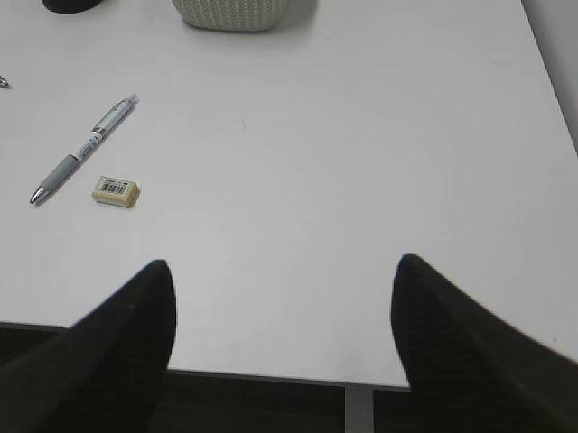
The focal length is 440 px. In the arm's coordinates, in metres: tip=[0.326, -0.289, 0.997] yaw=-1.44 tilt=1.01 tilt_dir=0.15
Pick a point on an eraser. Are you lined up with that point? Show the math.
Eraser: pixel (116, 190)
Where the gripper would land, going straight down: (291, 414)
Error right in the picture ≈ -0.146 m
Error up in the picture ≈ 0.175 m
Picture right, in the arm's axes = (cos(yaw), sin(yaw)) = (cos(-1.44), sin(-1.44)) = (0.130, -0.991)
Picture up, in the arm's axes = (-sin(yaw), cos(yaw)) = (0.991, 0.130)
Move = error right × picture right + error up × picture up = -0.146 × (0.130, -0.991) + 0.175 × (0.991, 0.130) = (0.154, 0.167) m
Goal = tip + move = (0.326, -0.289) + (0.154, 0.167) = (0.480, -0.122) m
Distance to move = √(0.154² + 0.167²) = 0.227 m
Lined up (within 0.02 m)? 0.227 ≥ 0.02, so no
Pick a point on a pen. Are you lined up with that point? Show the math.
Pen: pixel (84, 150)
Where the gripper would land, going straight down: (291, 414)
Error right in the picture ≈ -0.187 m
Error up in the picture ≈ 0.224 m
Picture right, in the arm's axes = (cos(yaw), sin(yaw)) = (cos(-1.44), sin(-1.44)) = (0.130, -0.991)
Picture up, in the arm's axes = (-sin(yaw), cos(yaw)) = (0.991, 0.130)
Move = error right × picture right + error up × picture up = -0.187 × (0.130, -0.991) + 0.224 × (0.991, 0.130) = (0.198, 0.214) m
Goal = tip + move = (0.326, -0.289) + (0.198, 0.214) = (0.524, -0.075) m
Distance to move = √(0.198² + 0.214²) = 0.292 m
Lined up (within 0.02 m)? 0.292 ≥ 0.02, so no
